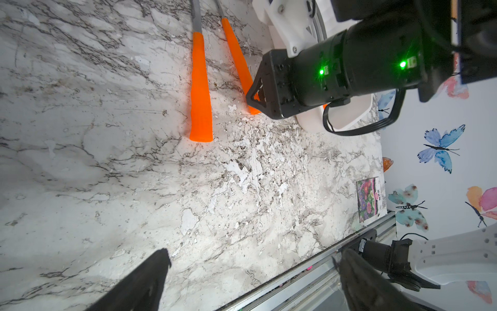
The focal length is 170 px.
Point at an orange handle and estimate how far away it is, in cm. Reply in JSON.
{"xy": [201, 134], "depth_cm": 22.7}
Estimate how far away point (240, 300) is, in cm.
26.4
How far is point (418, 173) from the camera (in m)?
0.632
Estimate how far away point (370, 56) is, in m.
0.129
